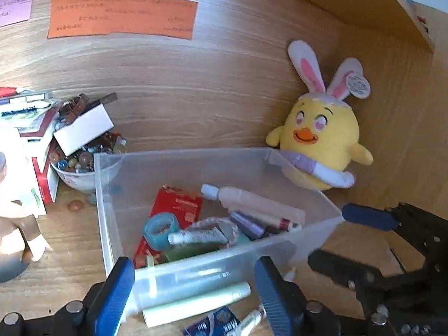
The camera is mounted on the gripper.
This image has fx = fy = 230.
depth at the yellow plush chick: 330 millimetres.
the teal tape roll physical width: 36 millimetres.
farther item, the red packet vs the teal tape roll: The red packet.
